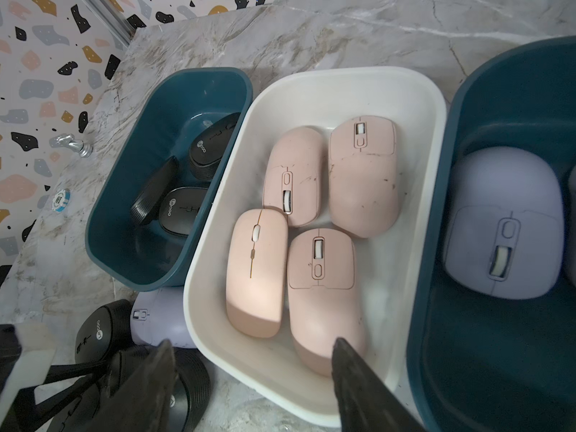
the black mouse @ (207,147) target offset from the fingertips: 6 centimetres to the left / 2 centimetres up / 23 centimetres forward
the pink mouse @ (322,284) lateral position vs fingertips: 5 centimetres to the right
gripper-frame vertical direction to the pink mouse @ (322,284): down
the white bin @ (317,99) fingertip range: 23 centimetres
